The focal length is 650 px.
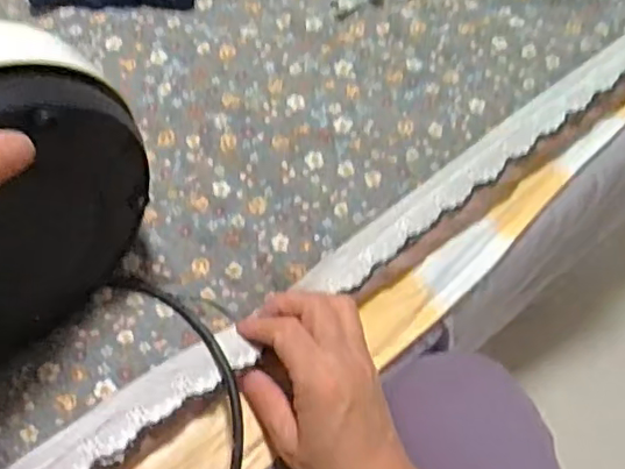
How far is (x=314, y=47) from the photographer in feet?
1.54

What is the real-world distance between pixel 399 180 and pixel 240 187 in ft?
0.36

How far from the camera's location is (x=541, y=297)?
143.5 cm

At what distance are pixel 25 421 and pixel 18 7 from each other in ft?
1.00

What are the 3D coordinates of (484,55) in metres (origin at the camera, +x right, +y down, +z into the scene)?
(0.121, -0.131, 0.492)

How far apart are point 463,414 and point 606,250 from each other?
927mm

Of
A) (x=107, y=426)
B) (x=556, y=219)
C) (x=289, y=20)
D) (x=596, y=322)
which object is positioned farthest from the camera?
(x=596, y=322)

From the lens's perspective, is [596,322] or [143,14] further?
[596,322]

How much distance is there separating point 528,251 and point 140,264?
0.30m

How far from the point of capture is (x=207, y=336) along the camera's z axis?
15.28 inches

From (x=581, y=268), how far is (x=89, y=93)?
121.6 centimetres

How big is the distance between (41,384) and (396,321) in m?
0.24

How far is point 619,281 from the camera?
1.30 meters

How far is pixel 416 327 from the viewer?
0.47 metres

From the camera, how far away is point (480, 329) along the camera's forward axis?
0.73 m

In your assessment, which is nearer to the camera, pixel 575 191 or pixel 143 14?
pixel 143 14

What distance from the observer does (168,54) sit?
44.8 cm

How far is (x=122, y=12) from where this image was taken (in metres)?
0.46

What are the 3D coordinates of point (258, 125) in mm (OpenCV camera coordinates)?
(-38, -74, 436)

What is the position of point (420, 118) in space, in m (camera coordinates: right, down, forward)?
(0.072, -0.081, 0.466)

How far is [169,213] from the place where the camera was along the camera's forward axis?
16.06 inches

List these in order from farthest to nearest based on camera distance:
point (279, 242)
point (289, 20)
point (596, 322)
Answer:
1. point (596, 322)
2. point (289, 20)
3. point (279, 242)

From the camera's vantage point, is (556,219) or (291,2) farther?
(556,219)
